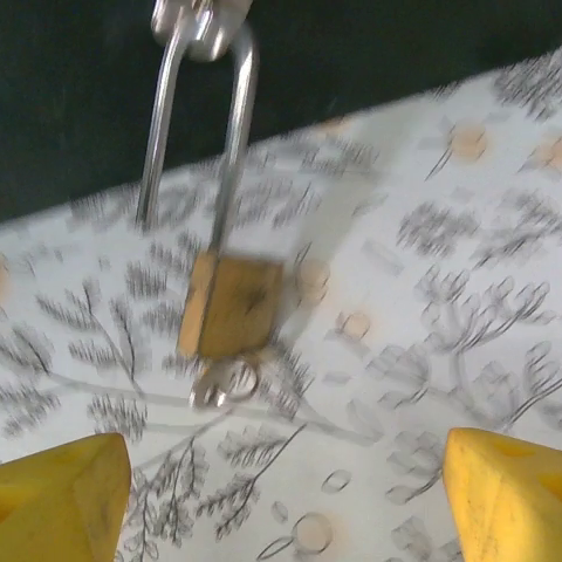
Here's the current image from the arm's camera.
The lateral and vertical move bringing the gripper in line with the brass padlock at [231, 305] is 1.3 cm to the left and 2.0 cm up.
The lateral and vertical move bringing the gripper in line with the clasp at [198, 21] is 2.0 cm to the left and 8.2 cm up.
Projected onto the approach axis, the distance from the fingertips to the clasp at [198, 21] comes to 5.0 cm.
The axial distance from the jaws to the brass padlock at [231, 305] is 2.7 cm.
